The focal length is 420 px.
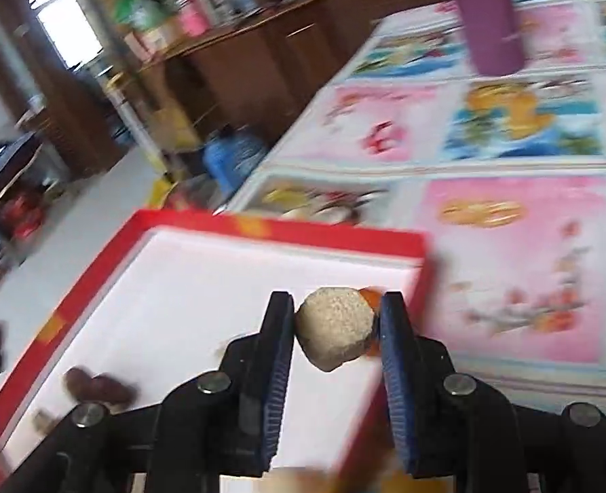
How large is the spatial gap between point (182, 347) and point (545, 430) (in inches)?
8.92

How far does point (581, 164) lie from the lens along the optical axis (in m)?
0.22

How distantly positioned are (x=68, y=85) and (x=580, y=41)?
3814 mm

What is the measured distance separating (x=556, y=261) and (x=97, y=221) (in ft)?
9.84

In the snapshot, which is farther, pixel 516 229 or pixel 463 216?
pixel 463 216

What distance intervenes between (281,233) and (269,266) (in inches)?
0.95

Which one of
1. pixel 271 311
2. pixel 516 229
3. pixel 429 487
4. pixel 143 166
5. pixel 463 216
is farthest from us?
pixel 143 166

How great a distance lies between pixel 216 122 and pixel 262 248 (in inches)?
80.25

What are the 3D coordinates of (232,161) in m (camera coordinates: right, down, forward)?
(-0.292, -0.342, 1.674)

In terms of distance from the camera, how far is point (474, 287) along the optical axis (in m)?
0.21

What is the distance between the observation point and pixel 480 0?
0.30m

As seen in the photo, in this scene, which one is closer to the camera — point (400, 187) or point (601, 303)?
point (601, 303)

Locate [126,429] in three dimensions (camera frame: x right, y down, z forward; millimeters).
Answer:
(-36, 38, 74)

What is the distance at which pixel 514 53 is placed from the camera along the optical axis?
0.32 metres

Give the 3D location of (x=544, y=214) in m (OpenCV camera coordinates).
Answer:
(0.141, -0.016, 0.215)

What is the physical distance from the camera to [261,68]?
1.45 m

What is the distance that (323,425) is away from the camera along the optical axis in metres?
0.18

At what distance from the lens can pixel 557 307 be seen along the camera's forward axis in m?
0.17

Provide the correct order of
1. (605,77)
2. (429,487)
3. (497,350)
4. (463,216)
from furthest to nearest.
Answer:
(605,77)
(463,216)
(497,350)
(429,487)

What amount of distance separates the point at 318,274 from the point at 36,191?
4.10 meters

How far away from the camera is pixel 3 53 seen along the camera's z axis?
3349 millimetres

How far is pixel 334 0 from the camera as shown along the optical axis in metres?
1.25

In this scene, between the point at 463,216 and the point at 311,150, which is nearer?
the point at 463,216
